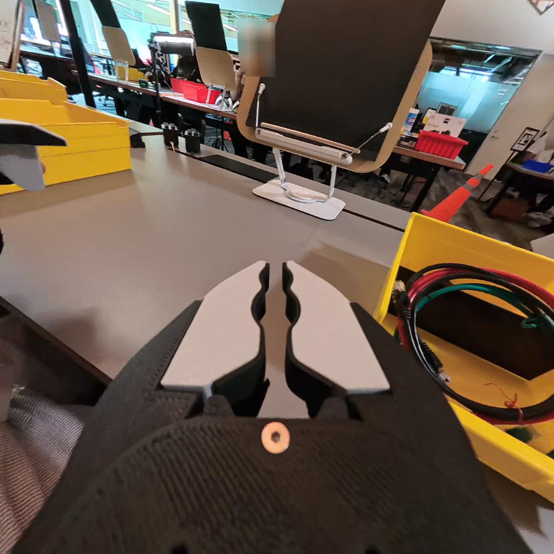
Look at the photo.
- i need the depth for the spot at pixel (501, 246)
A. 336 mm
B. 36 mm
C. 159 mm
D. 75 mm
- A
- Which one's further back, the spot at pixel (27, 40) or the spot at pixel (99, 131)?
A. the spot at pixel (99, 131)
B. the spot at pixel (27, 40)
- B
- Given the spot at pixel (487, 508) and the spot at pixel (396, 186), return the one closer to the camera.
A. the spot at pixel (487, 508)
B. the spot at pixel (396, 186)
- A
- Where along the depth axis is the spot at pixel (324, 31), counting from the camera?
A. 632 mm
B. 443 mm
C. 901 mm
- B
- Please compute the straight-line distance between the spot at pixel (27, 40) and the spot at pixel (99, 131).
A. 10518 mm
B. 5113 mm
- B
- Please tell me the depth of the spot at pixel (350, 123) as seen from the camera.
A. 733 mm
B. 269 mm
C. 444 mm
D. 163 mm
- C
